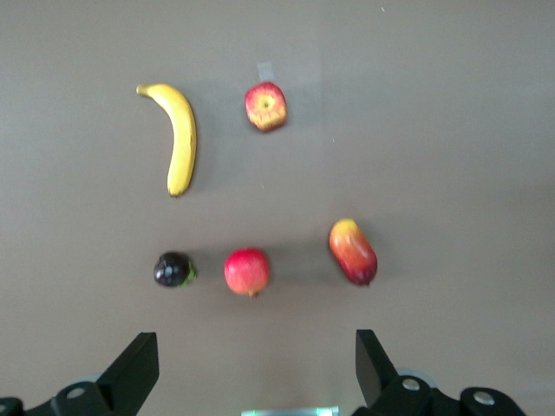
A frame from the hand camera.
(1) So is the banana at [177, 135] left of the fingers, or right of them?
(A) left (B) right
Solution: A
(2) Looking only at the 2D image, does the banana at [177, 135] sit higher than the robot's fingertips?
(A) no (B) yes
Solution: B
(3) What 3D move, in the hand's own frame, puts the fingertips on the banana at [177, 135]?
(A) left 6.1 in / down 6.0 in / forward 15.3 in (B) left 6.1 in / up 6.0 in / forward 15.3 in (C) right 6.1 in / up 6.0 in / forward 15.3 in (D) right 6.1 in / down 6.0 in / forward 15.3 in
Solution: B
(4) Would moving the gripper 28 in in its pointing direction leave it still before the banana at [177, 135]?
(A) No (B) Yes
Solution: A
